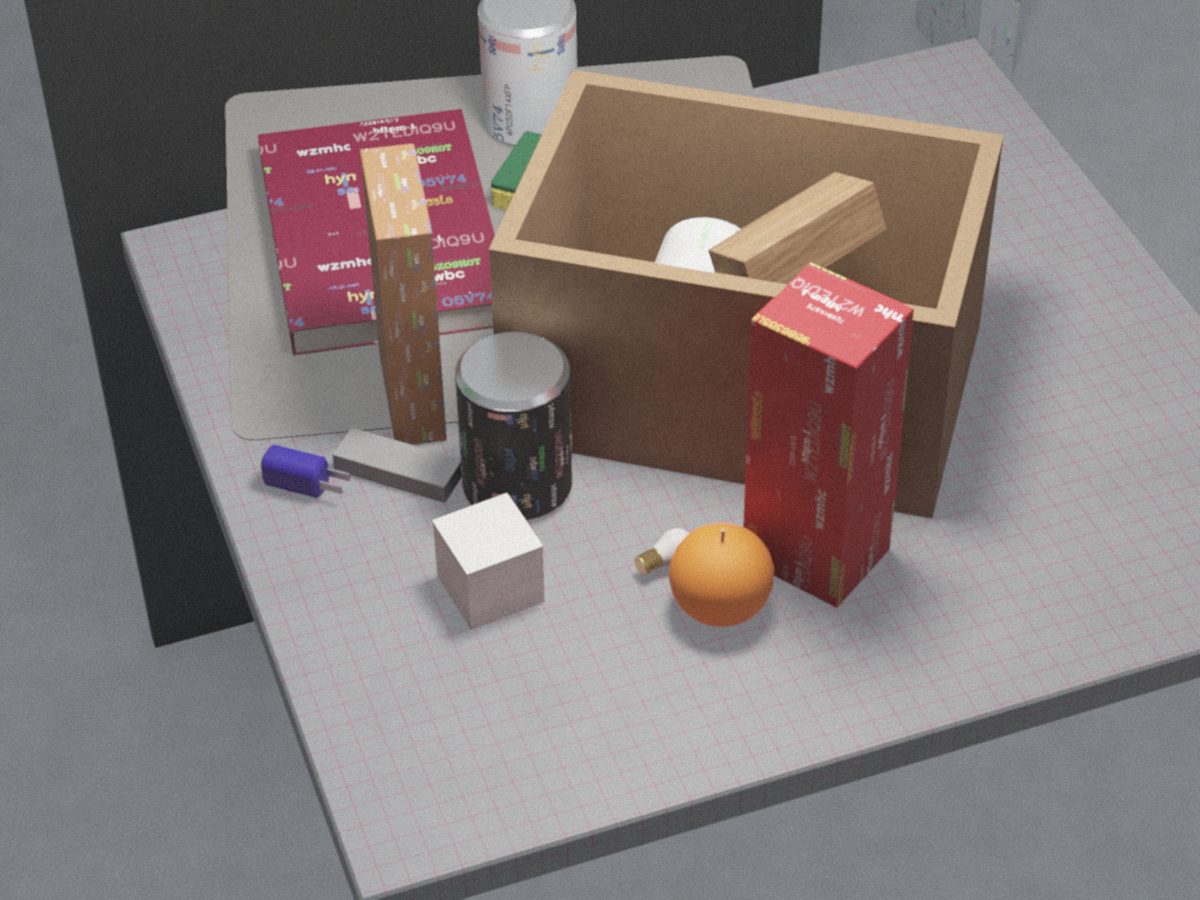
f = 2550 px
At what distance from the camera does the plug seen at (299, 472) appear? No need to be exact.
The depth is 1.7 m.
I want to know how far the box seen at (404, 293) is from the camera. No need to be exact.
It's roughly 1.7 m from the lens.
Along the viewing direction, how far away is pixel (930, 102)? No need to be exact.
Estimated at 2.0 m.
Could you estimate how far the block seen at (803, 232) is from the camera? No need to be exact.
I'd say 1.7 m.
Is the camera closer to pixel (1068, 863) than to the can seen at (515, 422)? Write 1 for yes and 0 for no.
0
